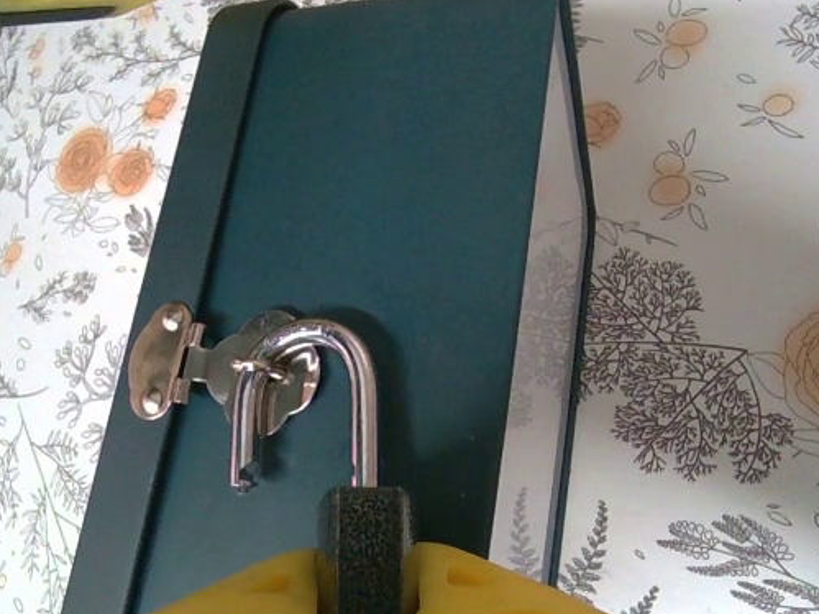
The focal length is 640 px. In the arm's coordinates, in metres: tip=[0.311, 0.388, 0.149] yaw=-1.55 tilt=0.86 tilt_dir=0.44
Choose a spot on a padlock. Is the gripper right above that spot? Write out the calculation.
Padlock: pixel (363, 526)
Where the gripper would land: (534, 561)
Offset right in the picture: about 0.009 m (as if seen from straight overhead; perspective puts the point's pixel left of the landing spot)
Offset up in the picture: about 0.007 m
Picture right, in the arm's axes = (cos(yaw), sin(yaw)) = (cos(-1.55), sin(-1.55)) = (0.021, -1.000)
Picture up, in the arm's axes = (-sin(yaw), cos(yaw)) = (1.000, 0.021)
Move = offset right * picture right + offset up * picture up = 0.009 * (0.021, -1.000) + 0.007 * (1.000, 0.021) = (0.007, -0.009) m
Goal = tip + move = (0.311, 0.388) + (0.007, -0.009) = (0.318, 0.379) m
Distance to move = sqrt(0.007^2 + (-0.009)^2) = 0.011 m
Lined up (within 0.02 m)? 0.011 < 0.02, so yes
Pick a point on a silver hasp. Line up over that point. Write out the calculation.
Silver hasp: pixel (174, 361)
Where the gripper would land: (534, 561)
Offset right in the picture: about -0.038 m
Offset up in the picture: about 0.039 m
Picture right, in the arm's axes = (cos(yaw), sin(yaw)) = (cos(-1.55), sin(-1.55)) = (0.021, -1.000)
Picture up, in the arm's axes = (-sin(yaw), cos(yaw)) = (1.000, 0.021)
Move = offset right * picture right + offset up * picture up = -0.038 * (0.021, -1.000) + 0.039 * (1.000, 0.021) = (0.038, 0.039) m
Goal = tip + move = (0.311, 0.388) + (0.038, 0.039) = (0.349, 0.427) m
Distance to move = sqrt(0.038^2 + 0.039^2) = 0.054 m
Lined up already (within 0.02 m)? 0.054 >= 0.02, so no
